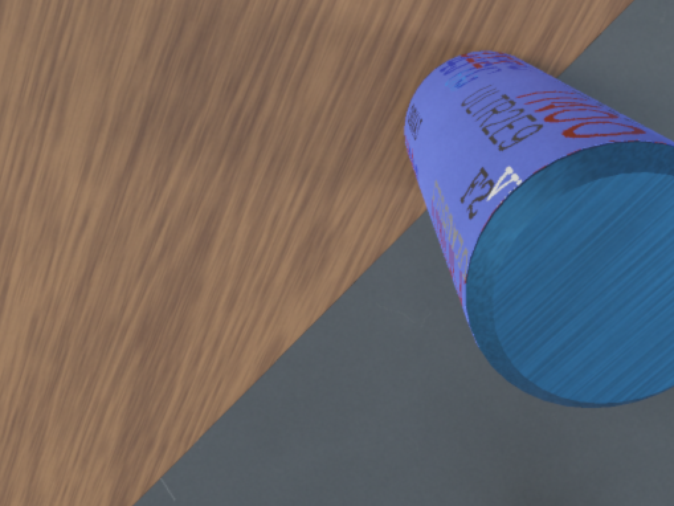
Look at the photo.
Input: depth from camera for the surface at column 543, row 0
I need it in centimeters. Just the number.
Output: 22.5
Input: Estimate depth: the can located at column 577, row 233. I need it in centimeters. Just the number.
Output: 11.3
Input: When you look at this photo, can you tell me which of the two, the surface at column 554, row 72 or the surface at column 616, row 258, is positioned farther away from the camera that took it?
Output: surface at column 554, row 72
